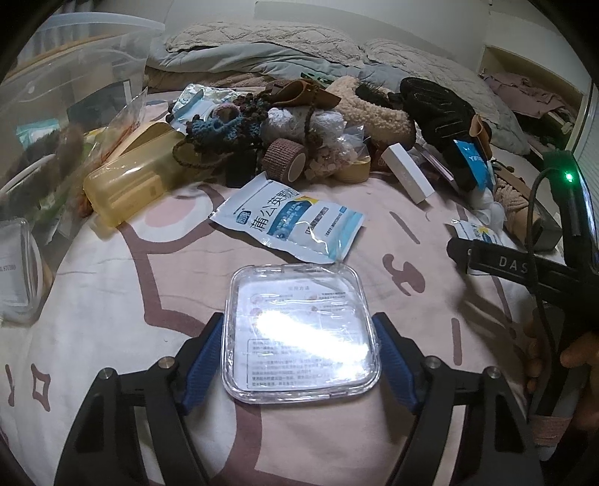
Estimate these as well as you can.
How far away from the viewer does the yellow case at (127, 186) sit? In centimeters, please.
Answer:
About 15.1 cm.
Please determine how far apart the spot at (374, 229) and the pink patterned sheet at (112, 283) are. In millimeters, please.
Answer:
About 195 mm.
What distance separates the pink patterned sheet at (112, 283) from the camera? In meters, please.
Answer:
About 0.116 m.
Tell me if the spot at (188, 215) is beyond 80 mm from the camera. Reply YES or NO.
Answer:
YES.
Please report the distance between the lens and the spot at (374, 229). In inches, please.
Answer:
About 6.8 in.
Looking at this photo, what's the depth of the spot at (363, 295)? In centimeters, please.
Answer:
About 12.1 cm.
